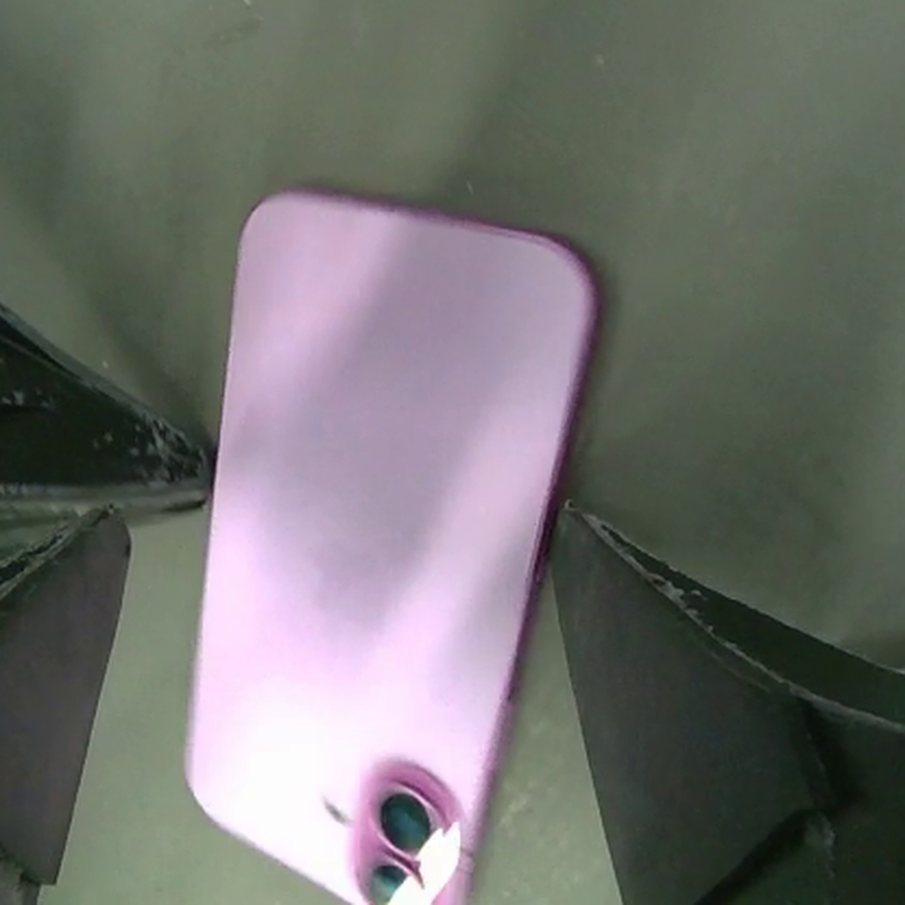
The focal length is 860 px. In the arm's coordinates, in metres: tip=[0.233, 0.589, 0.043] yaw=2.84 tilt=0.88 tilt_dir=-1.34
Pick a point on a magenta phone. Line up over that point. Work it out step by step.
Magenta phone: at (411, 343)
Going straight down, the gripper lands at: (388, 503)
Offset right in the picture ≈ 0.006 m
Offset up in the picture ≈ 0.031 m
Picture right, in the arm's axes = (cos(yaw), sin(yaw)) = (cos(2.84), sin(2.84)) = (-0.955, 0.297)
Picture up, in the arm's axes = (-sin(yaw), cos(yaw)) = (-0.297, -0.955)
Move = offset right × picture right + offset up × picture up = 0.006 × (-0.955, 0.297) + 0.031 × (-0.297, -0.955) = (-0.015, -0.028) m
Goal = tip + move = (0.233, 0.589) + (-0.015, -0.028) = (0.218, 0.561) m
Distance to move = √((-0.015)² + (-0.028)²) = 0.032 m
Lined up already (within 0.02 m)? 0.032 ≥ 0.02, so no
